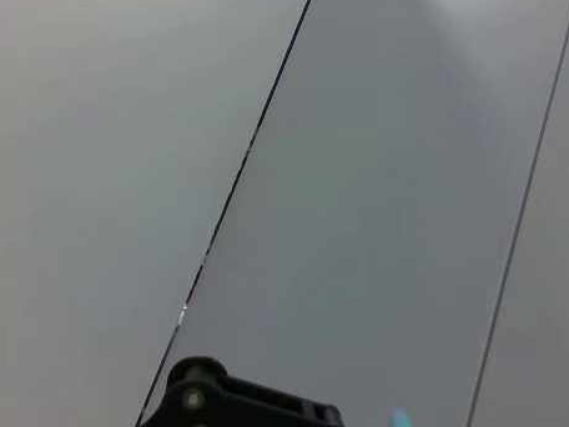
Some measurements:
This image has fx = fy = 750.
[request] Point [202, 111] — depth?
[reply] Approximately 35.4 inches.
[request] what's the real distance point [335, 184] to point [6, 122]
[reply] Approximately 13.4 inches.
[request] How far does the camera sit from point [387, 91]?
[reply] Maybe 31.6 inches.
[request] Which one is more distant from the lens: point [6, 122] or point [540, 376]?
[reply] That's point [6, 122].
[request] More than 60 inches between the camera and point [559, 6]? (Y/N)
[reply] N.
[request] what is distance of point [184, 19] to the camera
[reply] It's about 34.7 inches away.
